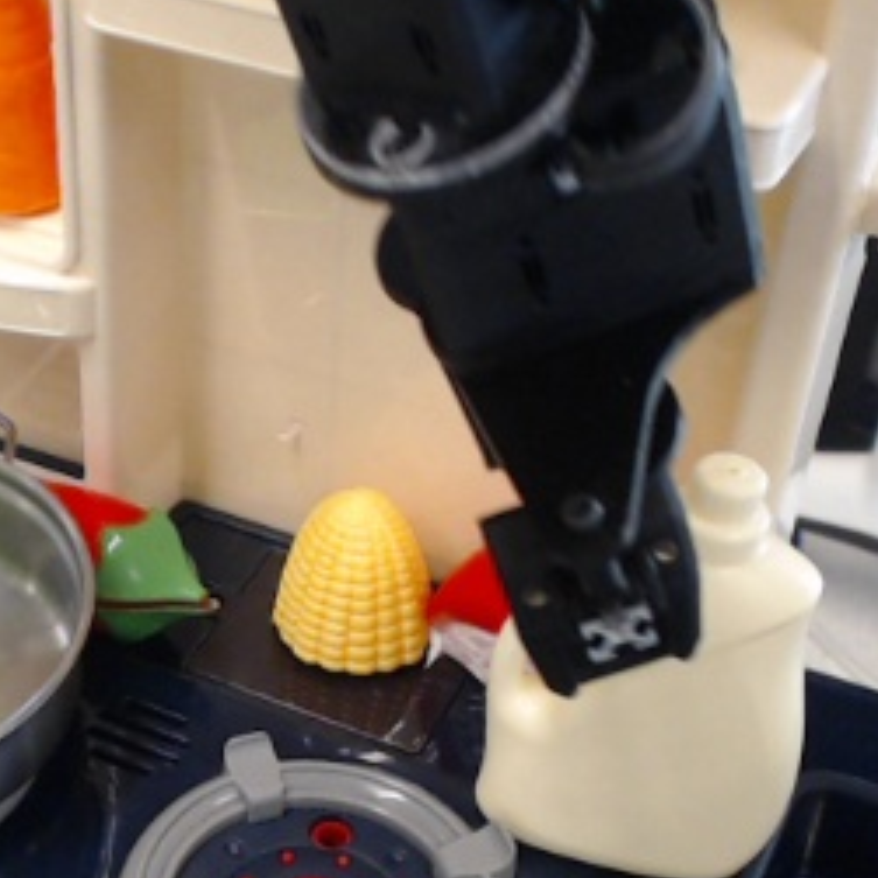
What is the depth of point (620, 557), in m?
0.309
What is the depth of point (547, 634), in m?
0.323
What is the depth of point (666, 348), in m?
0.302
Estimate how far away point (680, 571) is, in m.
0.314
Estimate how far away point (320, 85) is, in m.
0.278
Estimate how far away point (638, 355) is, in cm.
30.3
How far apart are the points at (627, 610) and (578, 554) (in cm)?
1.9
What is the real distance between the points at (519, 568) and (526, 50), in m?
0.075
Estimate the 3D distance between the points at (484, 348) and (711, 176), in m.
0.040
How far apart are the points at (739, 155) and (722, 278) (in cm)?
2.2
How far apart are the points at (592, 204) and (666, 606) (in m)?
0.065
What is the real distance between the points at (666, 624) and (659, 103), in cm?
9.5
